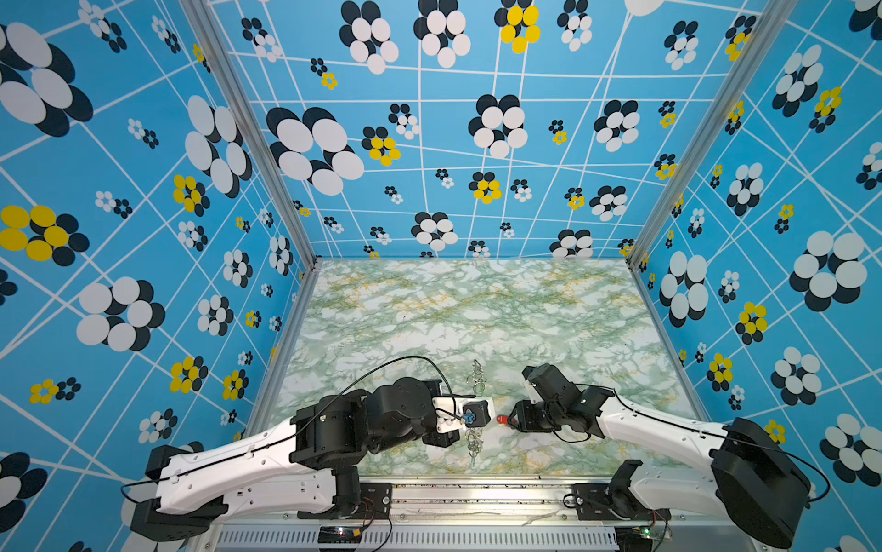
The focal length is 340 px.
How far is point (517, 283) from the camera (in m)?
1.163
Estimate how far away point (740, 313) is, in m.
0.805
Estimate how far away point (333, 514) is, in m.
0.653
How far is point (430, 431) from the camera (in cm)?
51.2
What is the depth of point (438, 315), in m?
1.073
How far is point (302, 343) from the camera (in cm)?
101.2
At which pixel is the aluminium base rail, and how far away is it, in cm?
(447, 514), 73.7 cm
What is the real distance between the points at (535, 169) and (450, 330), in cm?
54.3
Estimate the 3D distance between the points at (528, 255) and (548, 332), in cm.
34.1
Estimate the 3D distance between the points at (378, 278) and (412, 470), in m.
0.614
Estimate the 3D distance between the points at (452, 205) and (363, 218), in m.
0.303
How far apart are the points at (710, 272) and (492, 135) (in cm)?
69.6
